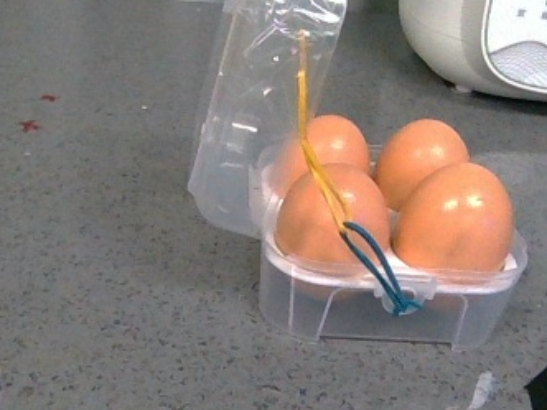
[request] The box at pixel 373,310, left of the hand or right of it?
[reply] Right
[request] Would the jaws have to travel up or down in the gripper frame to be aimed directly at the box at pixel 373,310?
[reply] Down
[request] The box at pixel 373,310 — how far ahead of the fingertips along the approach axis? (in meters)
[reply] 0.118 meters
